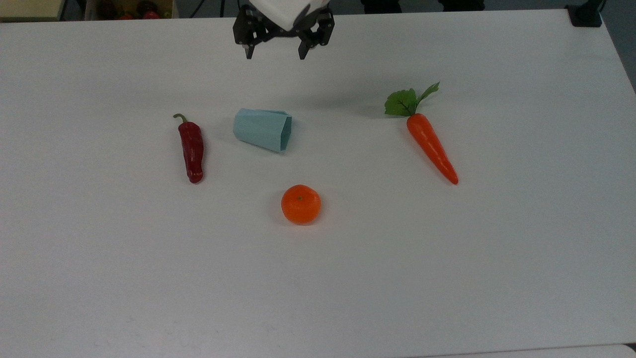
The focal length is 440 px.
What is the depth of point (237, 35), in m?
0.681
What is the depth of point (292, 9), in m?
0.547
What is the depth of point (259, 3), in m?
0.545
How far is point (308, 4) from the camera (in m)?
0.558
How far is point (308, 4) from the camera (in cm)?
55.6
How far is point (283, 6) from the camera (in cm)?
54.5
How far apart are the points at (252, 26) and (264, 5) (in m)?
0.113
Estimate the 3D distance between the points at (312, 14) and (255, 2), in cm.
9.6
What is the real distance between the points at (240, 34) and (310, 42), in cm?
11.7
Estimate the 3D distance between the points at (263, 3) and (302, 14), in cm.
5.4
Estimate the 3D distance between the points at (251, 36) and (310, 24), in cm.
10.8
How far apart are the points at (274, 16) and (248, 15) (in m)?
0.109
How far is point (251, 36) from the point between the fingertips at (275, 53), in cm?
6.9
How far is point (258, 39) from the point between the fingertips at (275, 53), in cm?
7.1
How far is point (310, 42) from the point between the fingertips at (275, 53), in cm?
7.1
